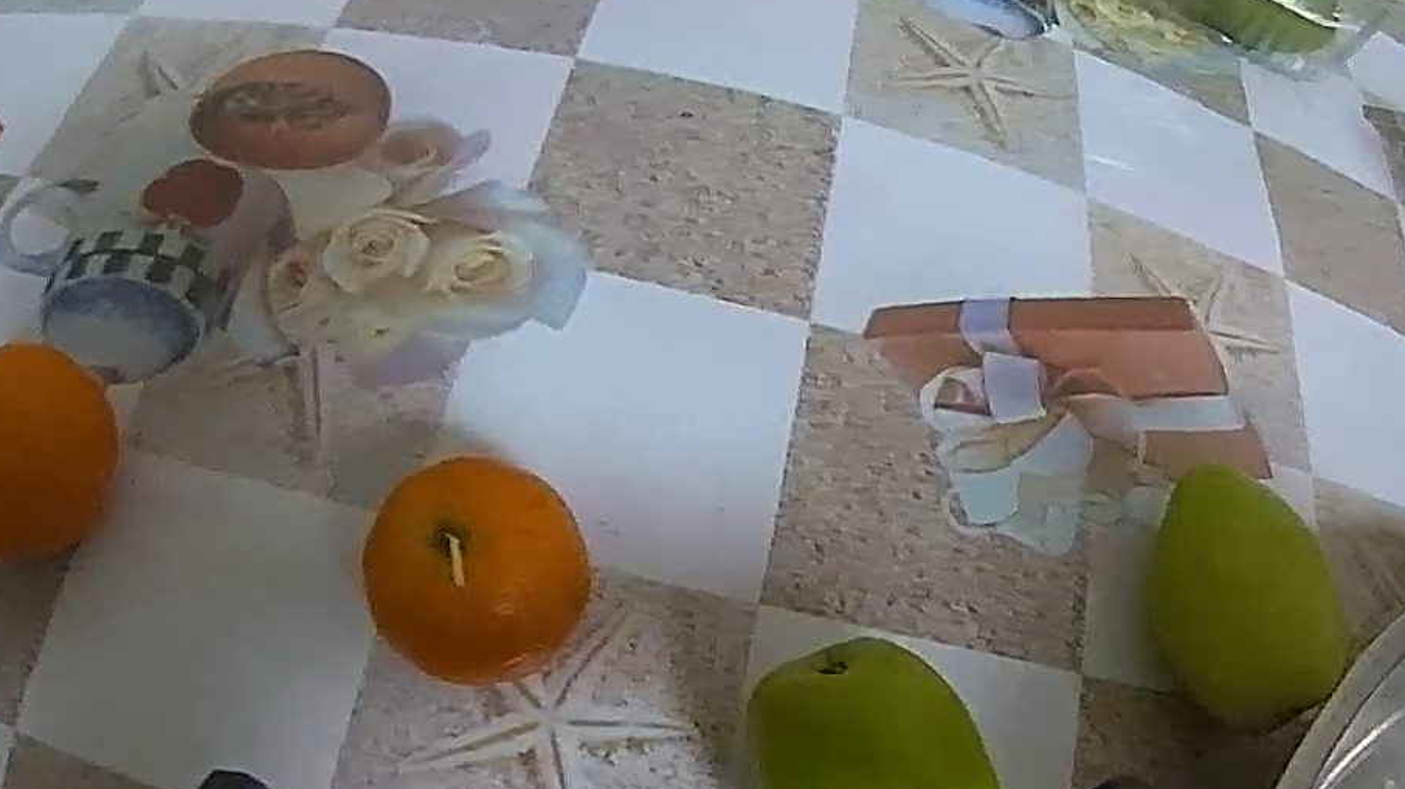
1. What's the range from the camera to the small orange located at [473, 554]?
Approx. 14.1 cm.
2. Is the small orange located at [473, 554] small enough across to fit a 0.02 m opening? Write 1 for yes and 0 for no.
0
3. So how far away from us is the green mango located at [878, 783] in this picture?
Approx. 12.9 cm.
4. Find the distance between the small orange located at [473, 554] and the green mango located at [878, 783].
Approx. 6.8 cm.
